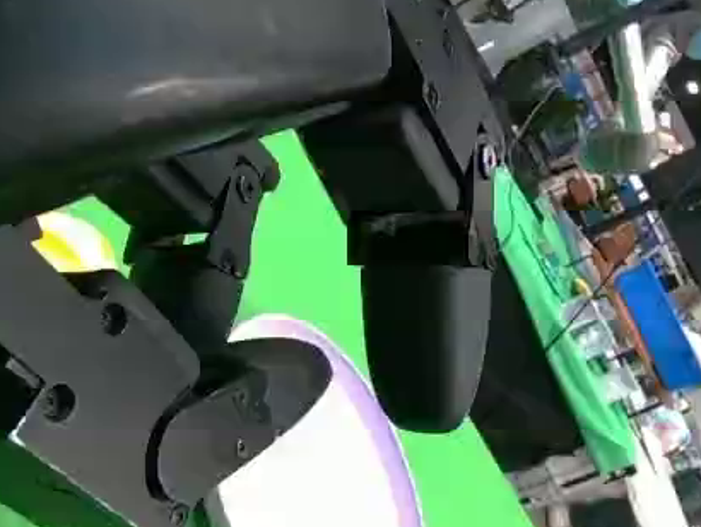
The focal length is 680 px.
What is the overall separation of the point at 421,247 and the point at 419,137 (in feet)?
0.088

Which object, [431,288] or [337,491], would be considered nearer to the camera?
[431,288]

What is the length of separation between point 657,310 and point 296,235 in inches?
39.22

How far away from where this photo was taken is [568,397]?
108.7 cm

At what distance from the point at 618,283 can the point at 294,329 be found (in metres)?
1.079

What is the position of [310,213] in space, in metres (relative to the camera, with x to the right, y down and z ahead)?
(-0.035, -0.045, 0.604)

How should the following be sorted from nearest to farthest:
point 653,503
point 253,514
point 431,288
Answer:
point 431,288 → point 253,514 → point 653,503

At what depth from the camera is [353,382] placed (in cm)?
45.3

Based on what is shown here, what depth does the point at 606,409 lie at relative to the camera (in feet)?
3.615

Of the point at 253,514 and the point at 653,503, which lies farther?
the point at 653,503

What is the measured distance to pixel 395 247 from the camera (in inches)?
5.91

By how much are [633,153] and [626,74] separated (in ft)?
0.738

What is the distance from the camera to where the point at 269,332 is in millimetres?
388

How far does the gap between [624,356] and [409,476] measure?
2.947 ft

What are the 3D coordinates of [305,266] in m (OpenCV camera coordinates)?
(-0.035, 0.002, 0.535)

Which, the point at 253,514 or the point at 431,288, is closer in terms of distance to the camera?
the point at 431,288

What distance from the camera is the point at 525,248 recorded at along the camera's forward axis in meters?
1.112

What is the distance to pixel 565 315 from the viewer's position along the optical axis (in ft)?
3.665

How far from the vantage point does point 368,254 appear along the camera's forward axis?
15.2 centimetres

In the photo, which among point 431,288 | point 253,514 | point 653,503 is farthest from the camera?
point 653,503

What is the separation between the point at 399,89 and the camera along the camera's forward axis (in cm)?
12.7

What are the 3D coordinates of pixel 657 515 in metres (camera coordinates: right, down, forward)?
(0.596, 0.494, 1.258)

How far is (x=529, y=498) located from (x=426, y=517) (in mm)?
754
